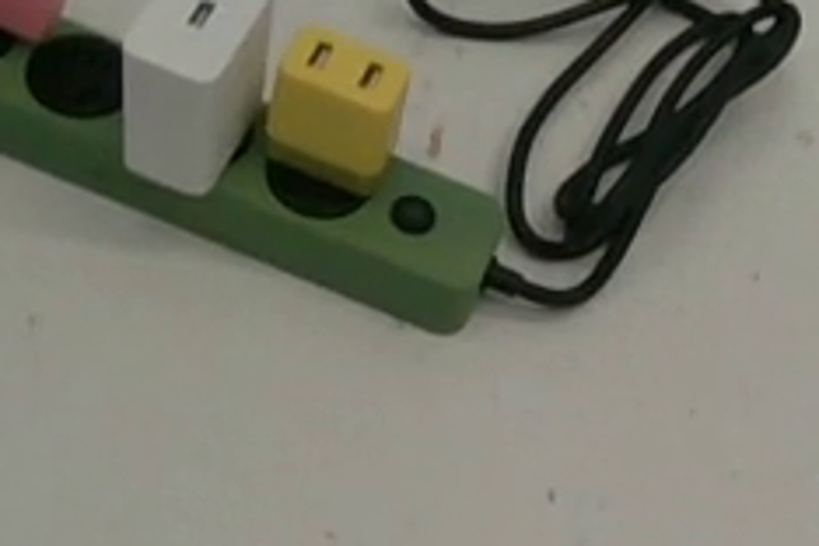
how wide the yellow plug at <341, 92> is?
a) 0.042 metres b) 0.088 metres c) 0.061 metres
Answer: a) 0.042 metres
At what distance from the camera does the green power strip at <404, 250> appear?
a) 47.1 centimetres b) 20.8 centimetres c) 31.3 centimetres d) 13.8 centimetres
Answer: a) 47.1 centimetres
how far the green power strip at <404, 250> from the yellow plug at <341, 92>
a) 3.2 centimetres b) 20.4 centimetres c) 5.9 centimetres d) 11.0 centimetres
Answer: c) 5.9 centimetres
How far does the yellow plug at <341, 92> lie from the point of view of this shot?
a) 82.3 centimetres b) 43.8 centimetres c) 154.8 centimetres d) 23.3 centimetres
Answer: b) 43.8 centimetres
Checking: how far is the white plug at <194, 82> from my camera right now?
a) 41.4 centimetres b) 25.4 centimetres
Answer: a) 41.4 centimetres
